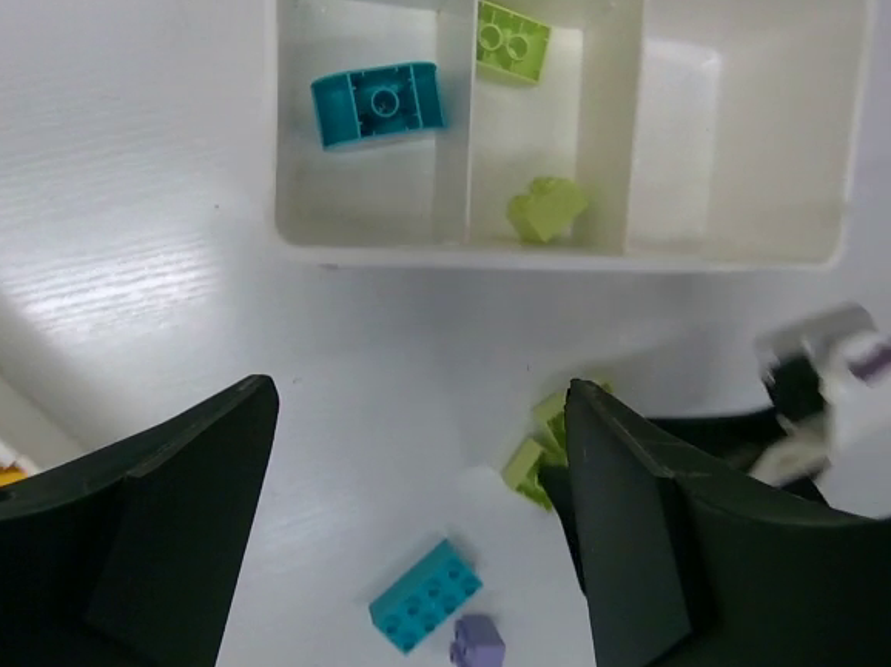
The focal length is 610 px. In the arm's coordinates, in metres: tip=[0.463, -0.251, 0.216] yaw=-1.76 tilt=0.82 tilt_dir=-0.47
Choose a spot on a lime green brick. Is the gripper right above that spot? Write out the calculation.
Lime green brick: at (543, 211)
Spot straight below the gripper: (326, 317)
Offset right in the image: about 0.111 m
Offset up in the image: about 0.058 m
Image right, in the arm's axes = (cos(yaw), sin(yaw)) = (cos(-1.76), sin(-1.76)) = (-0.188, -0.982)
Image up, in the arm's axes = (-sin(yaw), cos(yaw)) = (0.982, -0.188)
Move = offset right * image right + offset up * image up = 0.111 * (-0.188, -0.982) + 0.058 * (0.982, -0.188) = (0.036, -0.120) m
New position = tip + move = (0.463, -0.251) + (0.036, -0.120) = (0.499, -0.371) m
Length of the move = sqrt(0.036^2 + (-0.120)^2) = 0.125 m
Lined up (within 0.02 m)? 0.125 >= 0.02, so no
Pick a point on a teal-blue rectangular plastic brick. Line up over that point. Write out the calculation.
Teal-blue rectangular plastic brick: at (440, 584)
Spot straight below the gripper: (326, 317)
Offset right in the image: about 0.063 m
Offset up in the image: about -0.160 m
Image right, in the arm's axes = (cos(yaw), sin(yaw)) = (cos(-1.76), sin(-1.76)) = (-0.188, -0.982)
Image up, in the arm's axes = (-sin(yaw), cos(yaw)) = (0.982, -0.188)
Move = offset right * image right + offset up * image up = 0.063 * (-0.188, -0.982) + (-0.160) * (0.982, -0.188) = (-0.169, -0.032) m
New position = tip + move = (0.463, -0.251) + (-0.169, -0.032) = (0.294, -0.283) m
Length of the move = sqrt((-0.169)^2 + (-0.032)^2) = 0.172 m
Lined up before moving (within 0.02 m)? 0.172 >= 0.02, so no
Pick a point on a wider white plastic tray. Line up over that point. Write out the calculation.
Wider white plastic tray: at (697, 96)
Spot straight below the gripper: (326, 317)
Offset right in the image: about 0.229 m
Offset up in the image: about 0.135 m
Image right, in the arm's axes = (cos(yaw), sin(yaw)) = (cos(-1.76), sin(-1.76)) = (-0.188, -0.982)
Image up, in the arm's axes = (-sin(yaw), cos(yaw)) = (0.982, -0.188)
Move = offset right * image right + offset up * image up = 0.229 * (-0.188, -0.982) + 0.135 * (0.982, -0.188) = (0.090, -0.250) m
New position = tip + move = (0.463, -0.251) + (0.090, -0.250) = (0.553, -0.501) m
Length of the move = sqrt(0.090^2 + (-0.250)^2) = 0.266 m
Lined up before moving (within 0.02 m)? 0.266 >= 0.02, so no
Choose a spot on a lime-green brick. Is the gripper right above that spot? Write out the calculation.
Lime-green brick: at (512, 42)
Spot straight below the gripper: (326, 317)
Offset right in the image: about 0.094 m
Offset up in the image: about 0.146 m
Image right, in the arm's axes = (cos(yaw), sin(yaw)) = (cos(-1.76), sin(-1.76)) = (-0.188, -0.982)
Image up, in the arm's axes = (-sin(yaw), cos(yaw)) = (0.982, -0.188)
Move = offset right * image right + offset up * image up = 0.094 * (-0.188, -0.982) + 0.146 * (0.982, -0.188) = (0.126, -0.120) m
New position = tip + move = (0.463, -0.251) + (0.126, -0.120) = (0.589, -0.371) m
Length of the move = sqrt(0.126^2 + (-0.120)^2) = 0.174 m
Lined up (within 0.02 m)? 0.174 >= 0.02, so no
